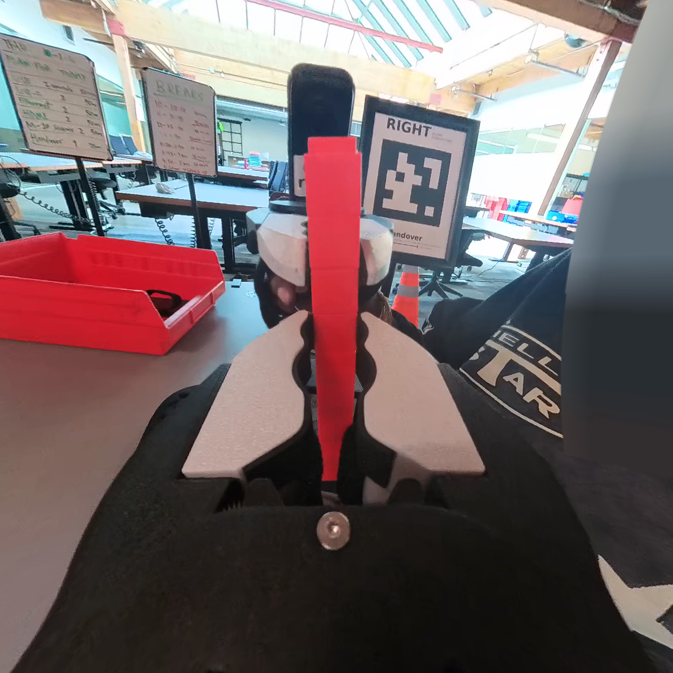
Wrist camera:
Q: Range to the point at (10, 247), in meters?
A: 0.434 meters
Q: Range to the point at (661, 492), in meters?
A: 0.163 meters
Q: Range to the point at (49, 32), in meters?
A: 4.397 meters
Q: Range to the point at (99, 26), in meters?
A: 4.449 meters
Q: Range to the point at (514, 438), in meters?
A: 0.070 meters
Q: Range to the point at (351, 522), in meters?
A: 0.051 meters
